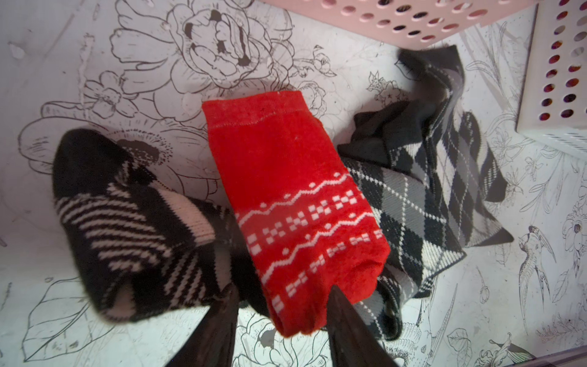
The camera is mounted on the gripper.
Input: If you measured straight from the spot at pixel column 427, row 143 to the spot at pixel column 45, row 272 with a ruler, what would you get?
Output: About 10.2 inches.
Input: Which one is closer to the lens, the spot at pixel column 521, row 63 or the spot at pixel column 130, row 24, in this image?
Output: The spot at pixel column 130, row 24.
Input: Which is the far one, the spot at pixel column 134, row 283 or the spot at pixel column 45, row 272?
Output: The spot at pixel column 45, row 272.
Input: Guess how far the spot at pixel column 226, row 251 is from the lens.
Output: About 4.4 inches.
